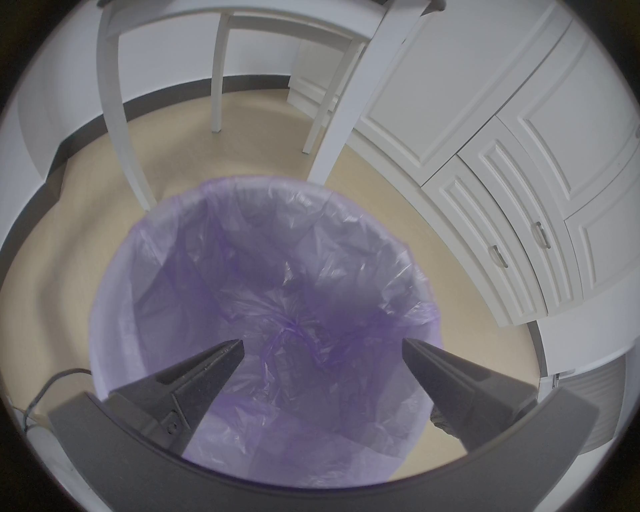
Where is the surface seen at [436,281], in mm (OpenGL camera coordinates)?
(386, -82, -504)

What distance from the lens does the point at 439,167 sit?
1.569ft

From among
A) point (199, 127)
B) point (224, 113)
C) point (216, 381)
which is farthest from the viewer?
point (224, 113)

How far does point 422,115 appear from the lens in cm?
40.9

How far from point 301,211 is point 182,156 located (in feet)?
1.69

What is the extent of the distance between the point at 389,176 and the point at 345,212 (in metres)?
0.65

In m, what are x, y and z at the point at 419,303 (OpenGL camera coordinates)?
(0.080, -0.038, -0.125)

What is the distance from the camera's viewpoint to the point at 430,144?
1.487ft

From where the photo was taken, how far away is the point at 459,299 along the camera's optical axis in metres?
0.52

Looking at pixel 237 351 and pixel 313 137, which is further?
pixel 313 137

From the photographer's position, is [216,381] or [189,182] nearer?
[216,381]

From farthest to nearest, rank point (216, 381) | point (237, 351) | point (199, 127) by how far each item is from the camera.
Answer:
point (199, 127) → point (237, 351) → point (216, 381)

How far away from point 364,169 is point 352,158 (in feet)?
0.24

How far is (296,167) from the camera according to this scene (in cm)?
49.4

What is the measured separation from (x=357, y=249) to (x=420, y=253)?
19.63 inches

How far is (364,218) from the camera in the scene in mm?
129

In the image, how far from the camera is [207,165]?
0.39 m

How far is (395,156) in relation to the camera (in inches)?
22.31

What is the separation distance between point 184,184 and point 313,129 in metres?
0.41

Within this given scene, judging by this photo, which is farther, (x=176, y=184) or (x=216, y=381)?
(x=176, y=184)

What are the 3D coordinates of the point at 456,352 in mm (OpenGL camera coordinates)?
(433, -303, -414)

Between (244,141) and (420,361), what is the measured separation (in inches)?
25.97

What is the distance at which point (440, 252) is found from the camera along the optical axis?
583mm
